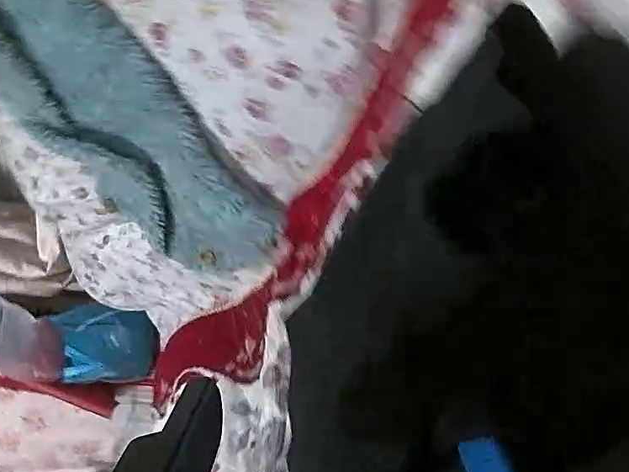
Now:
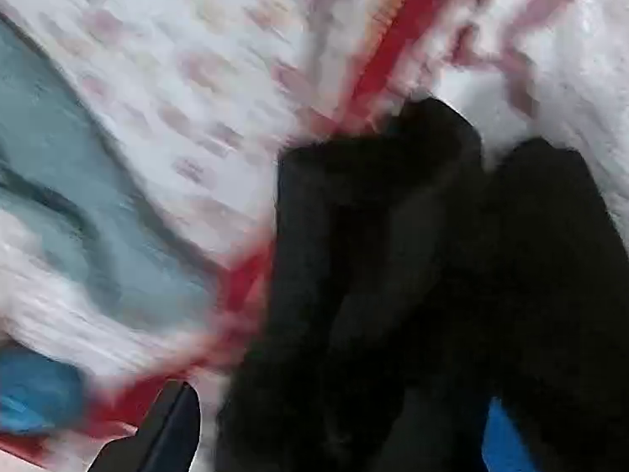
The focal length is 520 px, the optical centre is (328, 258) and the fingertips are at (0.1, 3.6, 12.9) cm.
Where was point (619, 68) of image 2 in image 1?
out of view
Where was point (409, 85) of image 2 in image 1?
[467, 8]
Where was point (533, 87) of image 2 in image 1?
out of view
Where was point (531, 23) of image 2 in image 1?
out of view
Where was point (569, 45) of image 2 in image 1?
out of view
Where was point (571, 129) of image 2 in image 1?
[618, 25]
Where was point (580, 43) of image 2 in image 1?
out of view
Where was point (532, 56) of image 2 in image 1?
out of view
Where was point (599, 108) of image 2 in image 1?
out of view
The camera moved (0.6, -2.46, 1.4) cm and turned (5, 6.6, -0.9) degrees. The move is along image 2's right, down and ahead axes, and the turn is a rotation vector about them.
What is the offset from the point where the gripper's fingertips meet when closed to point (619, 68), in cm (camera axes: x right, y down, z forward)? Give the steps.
Match in image 1: out of view, so can't triangulate
Depth by eye ~ 13.3 cm
Right of the camera ~ 8.9 cm
Down from the camera ~ -5.8 cm
Offset = (right, down, depth) - fingertips = (8.9, -5.8, 13.3) - (0.1, 3.6, 12.9) = (8.8, -9.4, 0.4) cm
If I closed now, would that point be between the fingertips? no
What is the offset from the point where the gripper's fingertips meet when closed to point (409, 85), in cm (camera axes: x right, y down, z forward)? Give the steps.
Match in image 1: (467, 8)
Lens distortion: too large to triangulate
Depth by eye ~ 27.1 cm
Right of the camera ~ 4.4 cm
Down from the camera ~ -9.5 cm
Offset = (right, down, depth) - fingertips = (4.4, -9.5, 27.1) - (0.1, 3.6, 12.9) = (4.3, -13.1, 14.2) cm
If I closed now, would that point be between the fingertips? no
